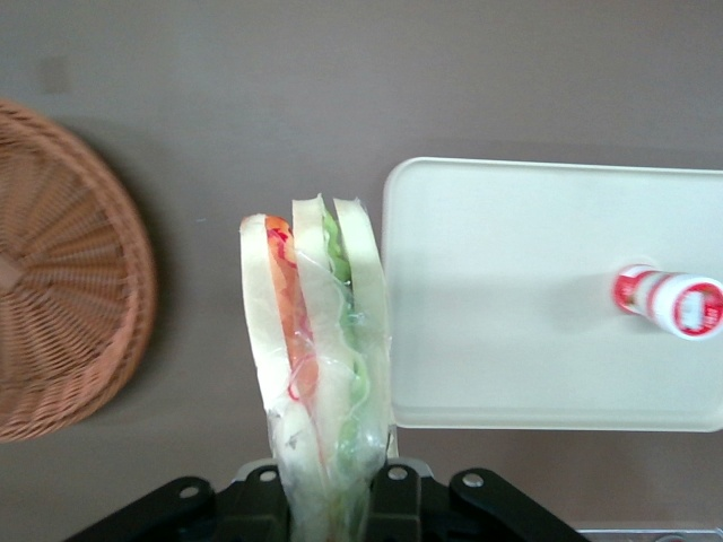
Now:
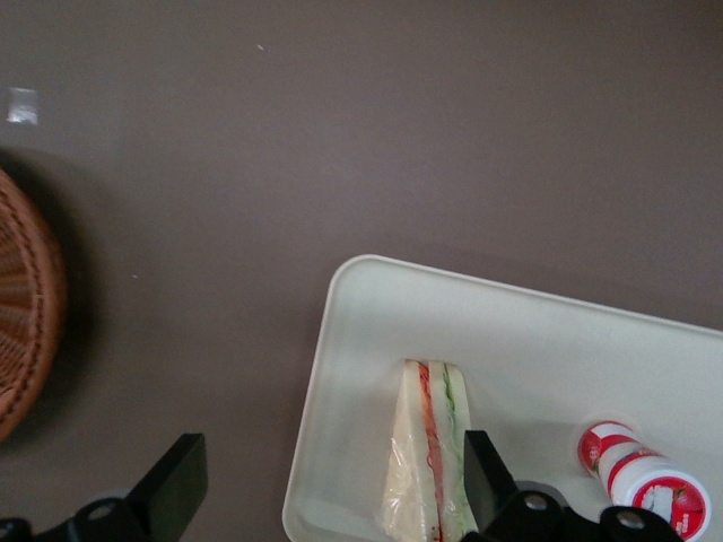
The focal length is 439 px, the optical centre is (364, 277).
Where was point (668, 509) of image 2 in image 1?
[701, 309]
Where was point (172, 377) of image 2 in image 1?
hidden
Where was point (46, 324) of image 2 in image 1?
[147, 268]
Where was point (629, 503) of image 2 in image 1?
[669, 309]
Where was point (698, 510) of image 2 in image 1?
[720, 303]
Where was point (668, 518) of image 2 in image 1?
[701, 316]
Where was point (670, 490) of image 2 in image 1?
[699, 293]
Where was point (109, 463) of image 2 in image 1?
[212, 391]
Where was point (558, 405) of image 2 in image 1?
[591, 260]
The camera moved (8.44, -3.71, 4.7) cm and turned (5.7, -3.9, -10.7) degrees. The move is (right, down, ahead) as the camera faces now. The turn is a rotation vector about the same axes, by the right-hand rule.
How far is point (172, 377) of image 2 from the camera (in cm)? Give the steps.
Match in image 1: hidden, so can't triangulate
Estimated depth ≈ 38.3 cm
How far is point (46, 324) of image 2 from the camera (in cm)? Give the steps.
Match in image 1: (147, 268)
Lens distortion: small
Without the rotation = (147, 268) rotated by (-5.7, 3.9, 10.7) degrees = (184, 275)
Disparity in x = 184 - 46 = 138 px
Pixels from centre = 184 - 364 = -180 px
Depth = (focal length * move right - pixels from centre * move ahead) / disparity = (439 * 8.44 - (-180) * 4.7) / 138 = (3705.16 - (-846)) / 138 = 4551.16 / 138 = 33.0 cm
